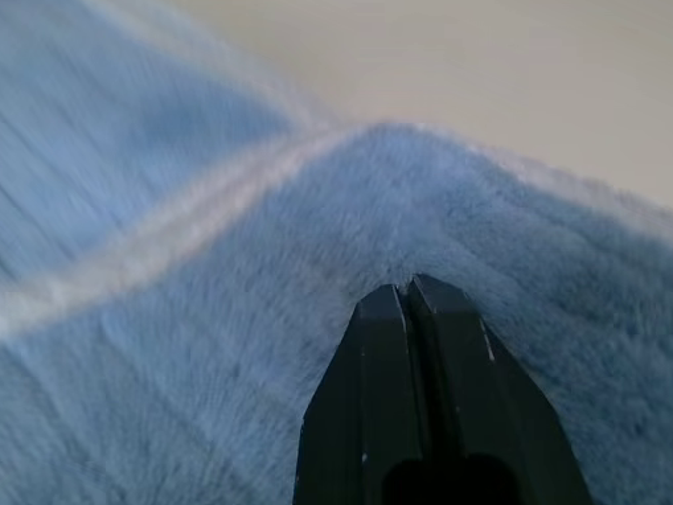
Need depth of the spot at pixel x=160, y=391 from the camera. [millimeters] 89mm
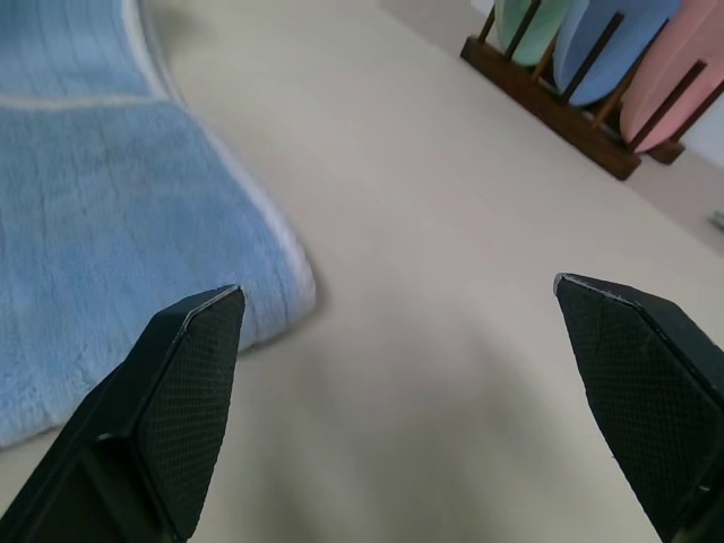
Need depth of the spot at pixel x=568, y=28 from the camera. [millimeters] 357mm
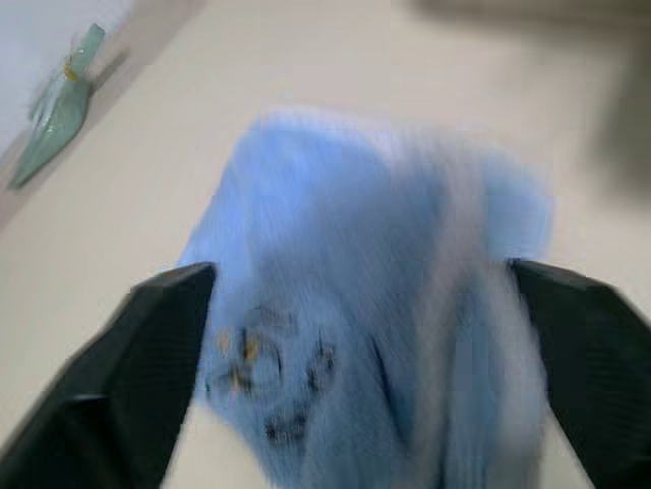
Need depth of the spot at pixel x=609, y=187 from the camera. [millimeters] 123mm
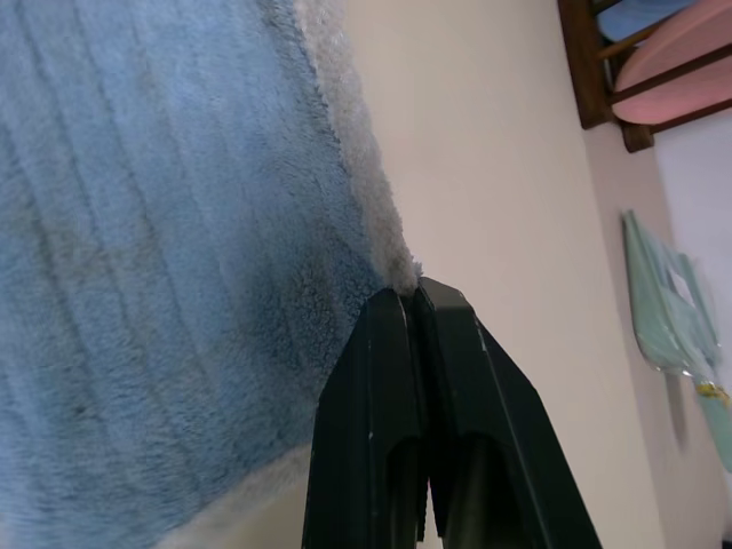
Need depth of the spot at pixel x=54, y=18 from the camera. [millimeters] 84mm
